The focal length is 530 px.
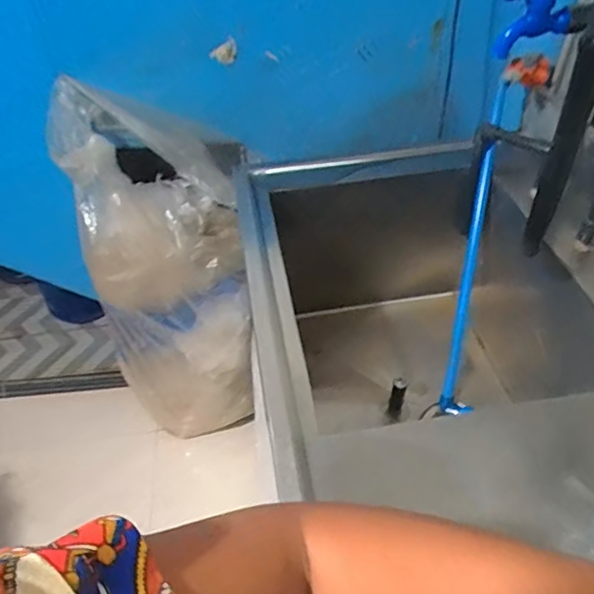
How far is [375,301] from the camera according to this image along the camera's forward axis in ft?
3.784

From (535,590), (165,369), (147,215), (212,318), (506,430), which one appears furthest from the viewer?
(165,369)

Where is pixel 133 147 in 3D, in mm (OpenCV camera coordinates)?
(-319, -292, 1031)

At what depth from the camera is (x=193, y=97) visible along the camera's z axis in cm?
107.8

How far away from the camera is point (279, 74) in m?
1.086

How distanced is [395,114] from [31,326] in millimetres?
1259

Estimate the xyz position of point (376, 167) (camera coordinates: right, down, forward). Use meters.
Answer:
(0.142, -0.233, 0.949)

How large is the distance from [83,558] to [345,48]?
105.1 cm

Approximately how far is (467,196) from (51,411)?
126.9 centimetres

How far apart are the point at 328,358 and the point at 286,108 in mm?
568

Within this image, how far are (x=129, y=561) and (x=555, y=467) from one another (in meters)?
0.525

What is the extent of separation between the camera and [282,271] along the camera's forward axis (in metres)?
0.789

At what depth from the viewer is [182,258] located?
3.248ft

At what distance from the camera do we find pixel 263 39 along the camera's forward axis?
0.985m

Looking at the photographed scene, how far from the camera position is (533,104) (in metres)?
1.027

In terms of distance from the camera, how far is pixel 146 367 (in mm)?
1273

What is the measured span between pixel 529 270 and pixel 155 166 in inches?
30.12

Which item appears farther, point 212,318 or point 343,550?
point 212,318

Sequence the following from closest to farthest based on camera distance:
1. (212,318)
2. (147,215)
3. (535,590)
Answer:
(535,590) → (147,215) → (212,318)

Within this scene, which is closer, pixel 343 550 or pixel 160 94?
pixel 343 550

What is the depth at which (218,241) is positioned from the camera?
103.5 centimetres

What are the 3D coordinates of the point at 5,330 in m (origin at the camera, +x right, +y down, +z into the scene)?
(-0.908, 0.105, 1.647)

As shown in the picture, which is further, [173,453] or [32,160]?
[173,453]
